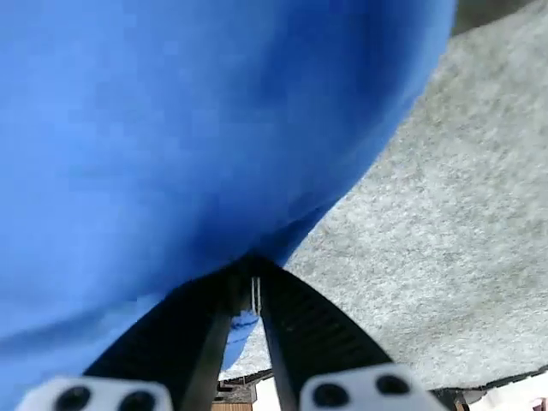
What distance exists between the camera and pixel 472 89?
0.118 metres

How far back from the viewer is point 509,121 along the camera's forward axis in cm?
13.0

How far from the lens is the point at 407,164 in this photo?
0.135m

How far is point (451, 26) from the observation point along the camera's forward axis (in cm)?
10.2

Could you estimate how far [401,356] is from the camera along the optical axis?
263mm

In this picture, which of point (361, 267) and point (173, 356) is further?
point (361, 267)

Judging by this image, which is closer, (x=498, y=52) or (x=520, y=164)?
(x=498, y=52)

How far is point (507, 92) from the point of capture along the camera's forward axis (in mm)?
121

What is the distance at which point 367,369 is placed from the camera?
0.078 m

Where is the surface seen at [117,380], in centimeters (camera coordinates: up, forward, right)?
(-3.6, 7.8, -2.9)

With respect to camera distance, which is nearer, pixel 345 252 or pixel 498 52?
pixel 498 52

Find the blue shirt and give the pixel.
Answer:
[197, 128]

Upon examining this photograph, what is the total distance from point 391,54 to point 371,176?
5.1 centimetres

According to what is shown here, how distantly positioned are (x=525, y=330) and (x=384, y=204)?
0.656 feet

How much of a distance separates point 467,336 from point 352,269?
13.5 cm

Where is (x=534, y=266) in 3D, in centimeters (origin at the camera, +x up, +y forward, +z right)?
(-3.5, 20.3, 14.1)

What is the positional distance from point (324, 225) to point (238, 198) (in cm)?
4.1

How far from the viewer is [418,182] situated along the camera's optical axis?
5.62 inches
